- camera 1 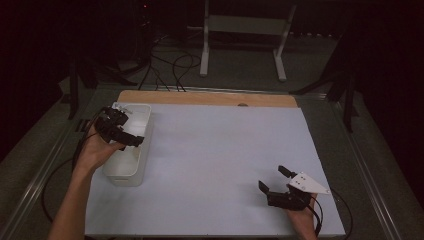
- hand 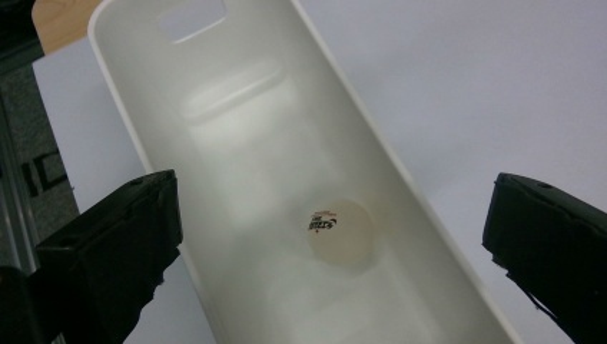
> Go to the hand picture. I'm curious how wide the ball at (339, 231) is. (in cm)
4.3 centimetres
